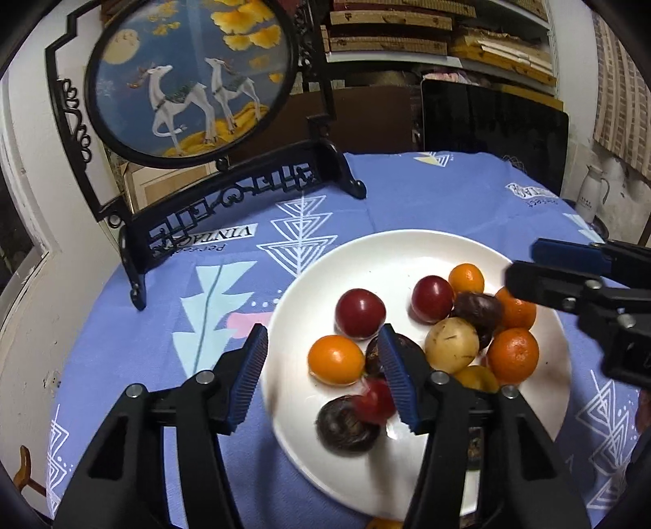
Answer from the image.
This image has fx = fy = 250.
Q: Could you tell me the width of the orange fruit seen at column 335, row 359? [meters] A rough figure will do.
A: Close to 0.04 meters.
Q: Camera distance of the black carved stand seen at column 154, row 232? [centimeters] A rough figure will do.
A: 31 centimeters or so.
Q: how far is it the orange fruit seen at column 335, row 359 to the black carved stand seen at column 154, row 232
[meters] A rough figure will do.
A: Close to 0.32 meters.
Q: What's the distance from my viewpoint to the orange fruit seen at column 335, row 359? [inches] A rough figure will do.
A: It's about 6 inches away.
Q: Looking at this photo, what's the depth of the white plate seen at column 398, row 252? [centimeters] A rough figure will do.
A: 25 centimeters.
